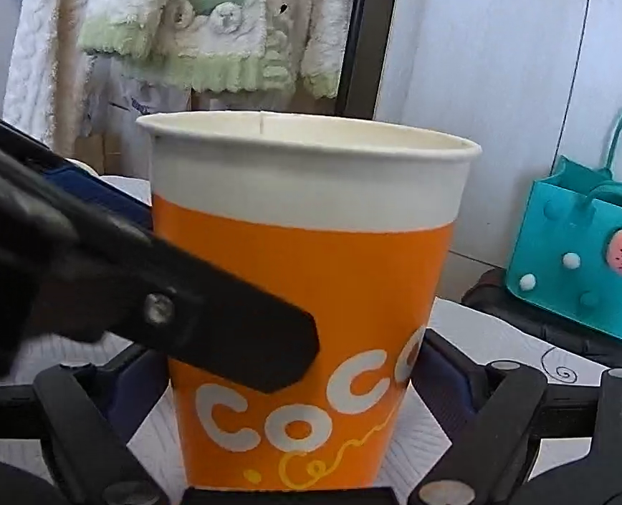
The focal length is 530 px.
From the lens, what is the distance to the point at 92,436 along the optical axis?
0.226 feet

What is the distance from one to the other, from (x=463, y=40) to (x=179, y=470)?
87.2cm

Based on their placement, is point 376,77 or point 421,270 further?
point 376,77

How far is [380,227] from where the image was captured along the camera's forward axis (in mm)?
99

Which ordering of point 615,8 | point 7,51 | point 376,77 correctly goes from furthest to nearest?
point 7,51
point 376,77
point 615,8

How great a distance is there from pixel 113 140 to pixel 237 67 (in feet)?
2.656

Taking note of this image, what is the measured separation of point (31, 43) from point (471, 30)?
77.6cm

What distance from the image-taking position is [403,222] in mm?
100

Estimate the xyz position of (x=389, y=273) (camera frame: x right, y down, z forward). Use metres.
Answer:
(0.015, 0.004, 0.104)

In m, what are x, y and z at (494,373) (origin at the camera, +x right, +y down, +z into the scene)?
(0.036, 0.024, 0.099)

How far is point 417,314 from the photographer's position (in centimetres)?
11.4

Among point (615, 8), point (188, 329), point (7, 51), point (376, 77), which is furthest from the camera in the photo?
point (7, 51)

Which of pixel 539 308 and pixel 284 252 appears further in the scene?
pixel 539 308

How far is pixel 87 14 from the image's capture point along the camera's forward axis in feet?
2.134

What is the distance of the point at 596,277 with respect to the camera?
0.701 m

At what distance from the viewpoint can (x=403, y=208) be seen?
0.099 metres

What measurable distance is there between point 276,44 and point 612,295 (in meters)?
0.632

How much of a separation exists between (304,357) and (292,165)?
1.39 inches

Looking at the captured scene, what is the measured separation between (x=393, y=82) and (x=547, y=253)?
1.397ft

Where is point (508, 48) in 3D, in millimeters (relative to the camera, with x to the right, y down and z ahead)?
(348, -350, 837)

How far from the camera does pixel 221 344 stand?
0.084 m

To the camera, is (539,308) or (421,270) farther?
(539,308)

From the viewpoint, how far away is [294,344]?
0.096 meters
